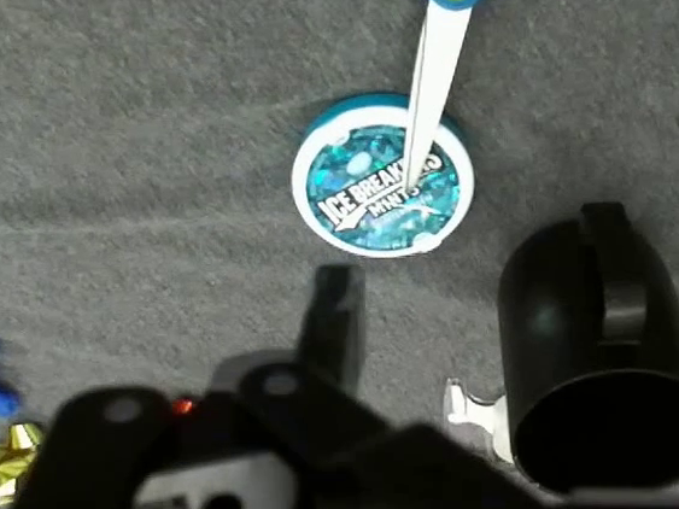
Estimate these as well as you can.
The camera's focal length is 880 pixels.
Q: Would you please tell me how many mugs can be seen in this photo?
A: There is one mug in the photo.
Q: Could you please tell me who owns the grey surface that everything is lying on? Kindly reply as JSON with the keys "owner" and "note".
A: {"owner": null, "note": "I'm sorry, but I can't tell who owns it from the photo."}
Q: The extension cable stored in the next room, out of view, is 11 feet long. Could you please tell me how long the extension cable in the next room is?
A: The extension cable is 11 feet long.
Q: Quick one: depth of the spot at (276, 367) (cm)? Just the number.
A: 11.9
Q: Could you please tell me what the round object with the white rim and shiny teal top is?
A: A container of Ice Breakers mints
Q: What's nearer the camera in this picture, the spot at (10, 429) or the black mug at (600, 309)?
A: black mug at (600, 309)
